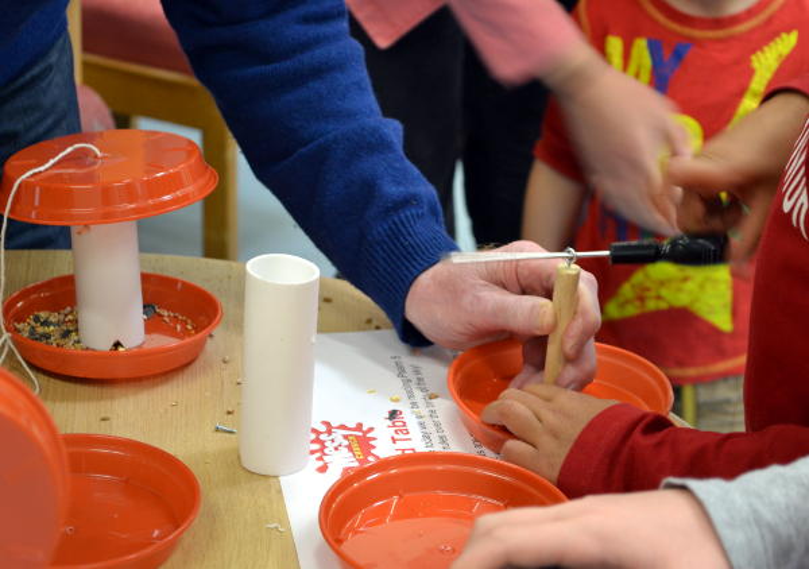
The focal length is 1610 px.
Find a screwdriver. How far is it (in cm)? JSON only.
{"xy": [624, 252], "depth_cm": 108.0}
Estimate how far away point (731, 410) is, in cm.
155.2
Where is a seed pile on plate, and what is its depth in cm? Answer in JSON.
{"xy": [69, 326], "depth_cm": 117.4}
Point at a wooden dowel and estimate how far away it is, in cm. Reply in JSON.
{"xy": [562, 317], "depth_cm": 110.0}
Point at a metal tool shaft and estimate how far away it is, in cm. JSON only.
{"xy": [519, 255], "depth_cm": 111.3}
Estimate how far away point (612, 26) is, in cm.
149.9
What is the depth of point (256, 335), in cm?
101.8
